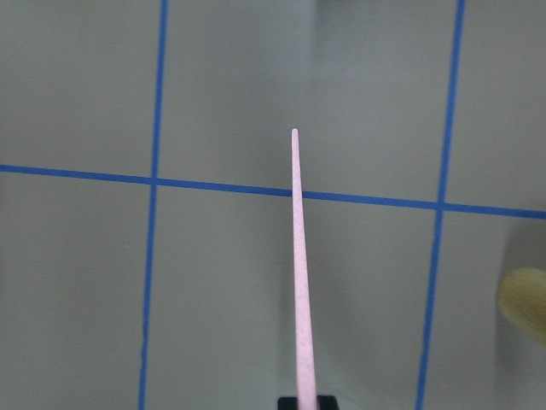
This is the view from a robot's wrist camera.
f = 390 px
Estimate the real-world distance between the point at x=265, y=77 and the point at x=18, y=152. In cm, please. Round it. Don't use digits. thirty-nine centimetres
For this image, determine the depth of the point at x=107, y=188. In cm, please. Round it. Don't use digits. fifty-eight centimetres
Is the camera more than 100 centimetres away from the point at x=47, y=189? no
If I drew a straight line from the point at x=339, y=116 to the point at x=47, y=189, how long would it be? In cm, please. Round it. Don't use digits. forty-four centimetres
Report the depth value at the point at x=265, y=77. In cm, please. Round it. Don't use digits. fifty-four centimetres
